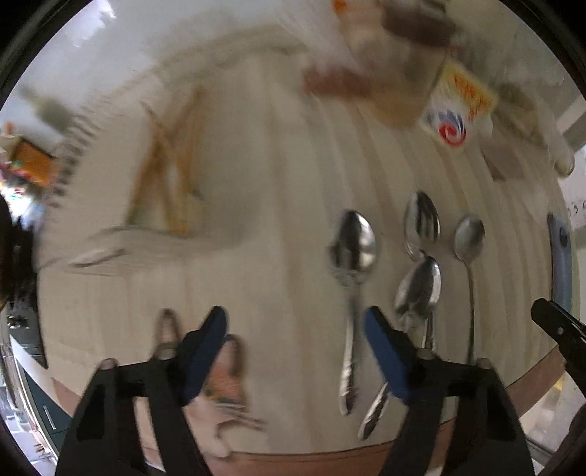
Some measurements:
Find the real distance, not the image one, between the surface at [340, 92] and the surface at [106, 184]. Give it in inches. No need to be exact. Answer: 13 in
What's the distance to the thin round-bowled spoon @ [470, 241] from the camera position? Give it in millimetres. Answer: 149 mm
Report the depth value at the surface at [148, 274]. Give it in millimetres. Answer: 185 mm
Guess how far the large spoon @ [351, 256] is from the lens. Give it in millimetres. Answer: 160 mm
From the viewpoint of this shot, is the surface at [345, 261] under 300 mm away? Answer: Yes
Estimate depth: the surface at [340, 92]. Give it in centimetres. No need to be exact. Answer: 19 cm
